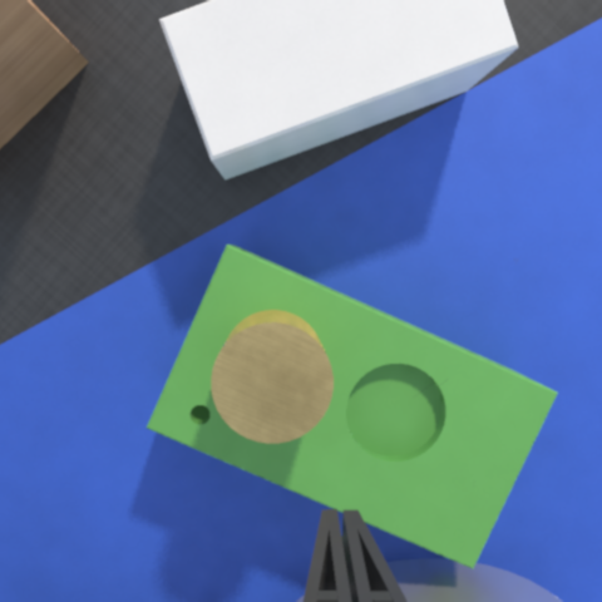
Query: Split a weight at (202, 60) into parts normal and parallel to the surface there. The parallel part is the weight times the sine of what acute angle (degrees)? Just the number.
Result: 0
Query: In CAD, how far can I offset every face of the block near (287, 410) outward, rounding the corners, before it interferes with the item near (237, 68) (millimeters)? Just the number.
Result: 20
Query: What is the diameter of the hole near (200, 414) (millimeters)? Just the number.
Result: 5
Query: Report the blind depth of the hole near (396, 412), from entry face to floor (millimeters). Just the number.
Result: 5
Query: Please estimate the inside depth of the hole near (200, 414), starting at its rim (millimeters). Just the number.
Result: 6
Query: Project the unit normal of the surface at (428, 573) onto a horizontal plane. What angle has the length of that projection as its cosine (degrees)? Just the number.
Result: 0
